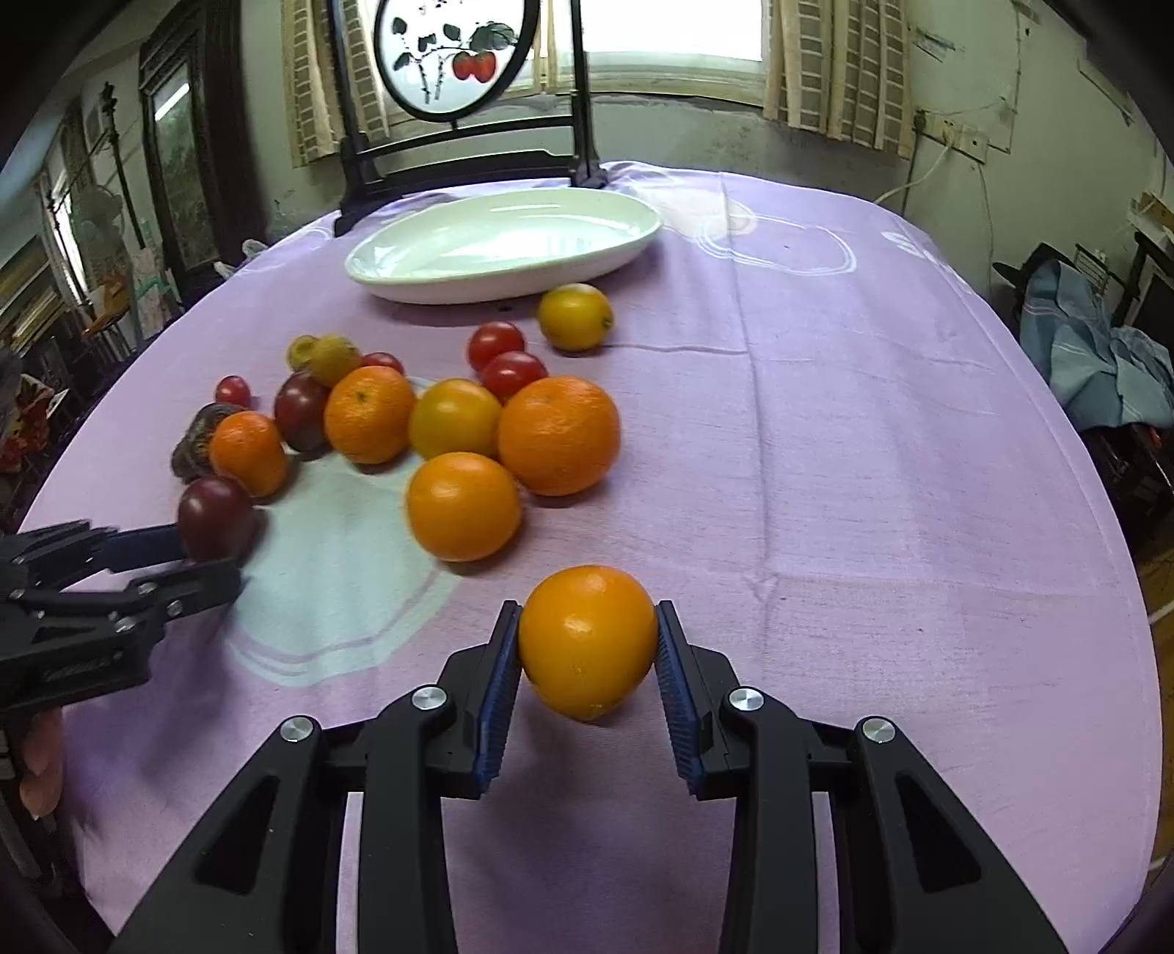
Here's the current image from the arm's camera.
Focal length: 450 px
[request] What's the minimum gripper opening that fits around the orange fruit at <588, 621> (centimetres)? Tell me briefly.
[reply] Close to 3.6 centimeters.
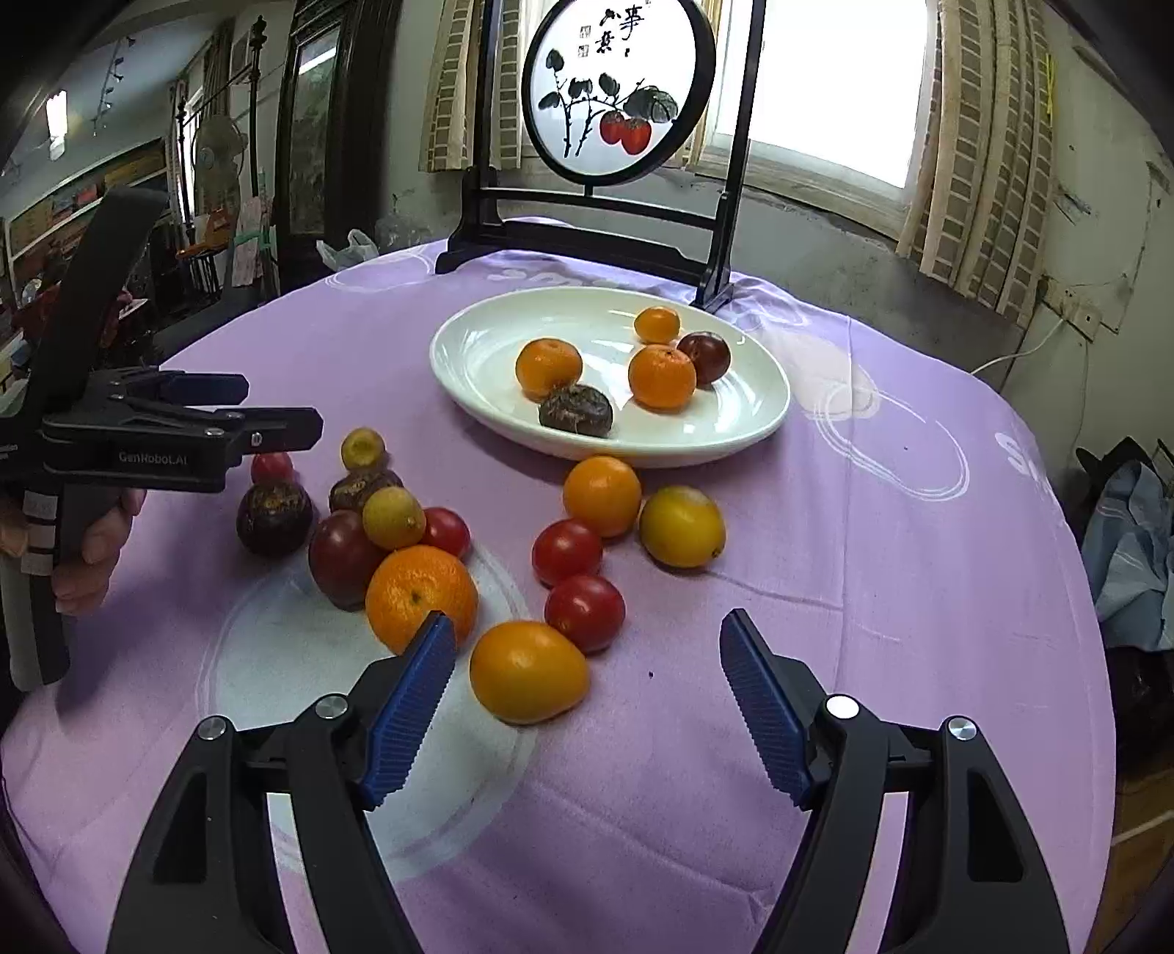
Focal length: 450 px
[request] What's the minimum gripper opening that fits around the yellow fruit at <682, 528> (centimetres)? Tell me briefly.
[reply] Close to 3.9 centimeters.
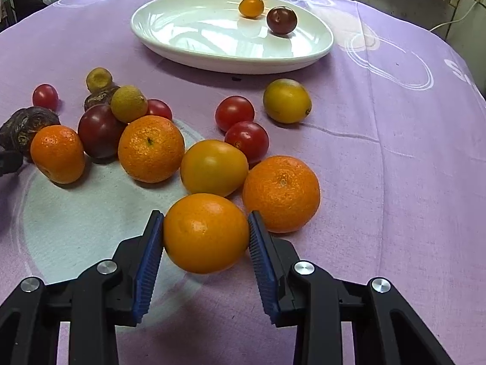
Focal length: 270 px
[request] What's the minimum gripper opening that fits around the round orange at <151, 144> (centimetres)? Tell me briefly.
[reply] Close to 4.1 centimeters.
